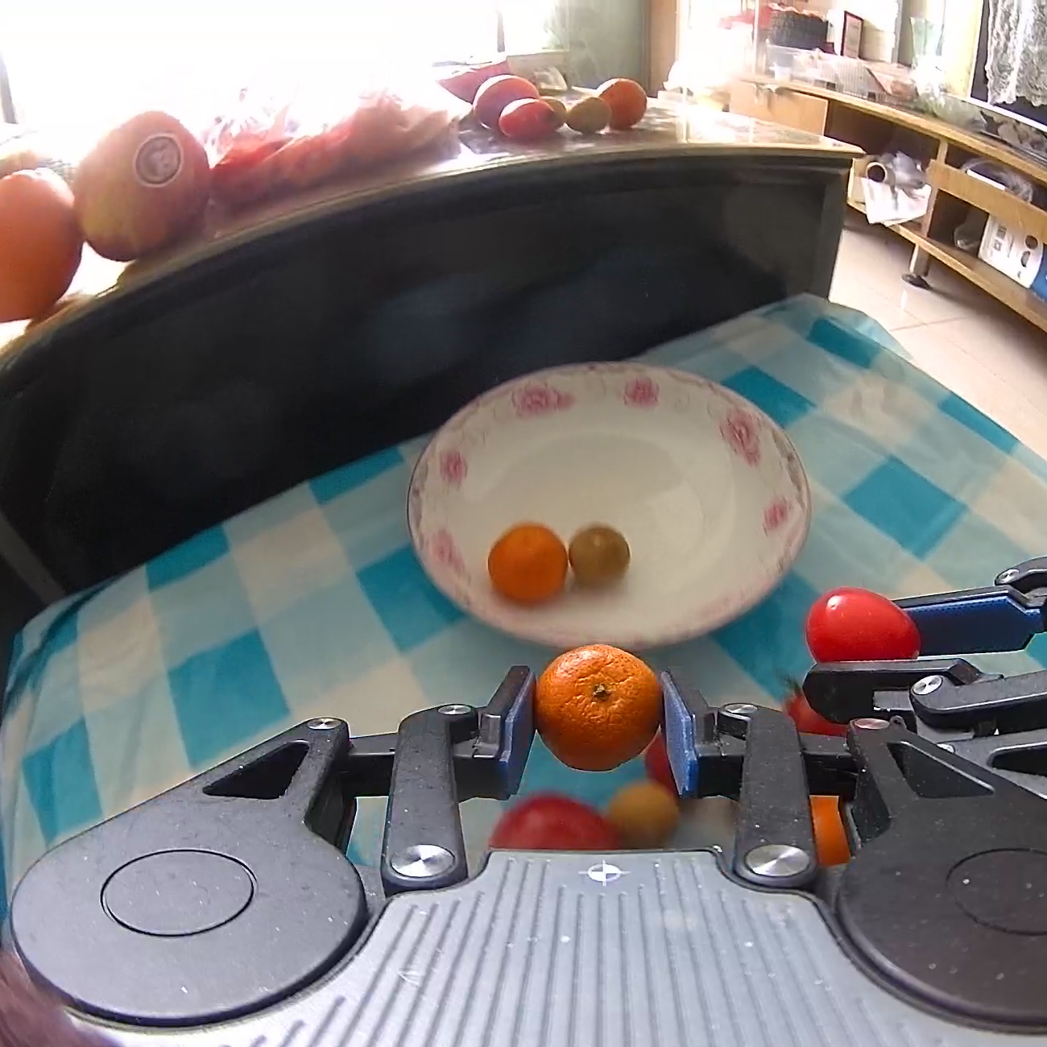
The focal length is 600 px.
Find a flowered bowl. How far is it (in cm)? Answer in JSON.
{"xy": [759, 452], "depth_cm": 29.3}
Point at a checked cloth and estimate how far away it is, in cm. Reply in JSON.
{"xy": [203, 613], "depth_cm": 25.6}
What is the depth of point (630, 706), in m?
0.135
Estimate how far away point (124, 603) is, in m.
0.255
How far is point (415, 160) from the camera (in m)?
0.279
